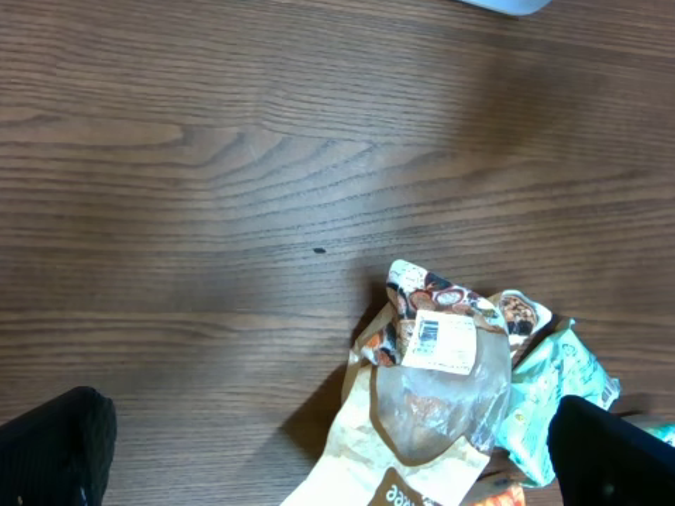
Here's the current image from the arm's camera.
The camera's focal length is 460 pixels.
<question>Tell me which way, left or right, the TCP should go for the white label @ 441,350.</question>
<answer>Right</answer>
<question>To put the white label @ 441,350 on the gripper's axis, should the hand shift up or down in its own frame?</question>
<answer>Down</answer>
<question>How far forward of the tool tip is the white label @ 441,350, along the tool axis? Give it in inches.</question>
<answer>Approximately 6.4 inches</answer>
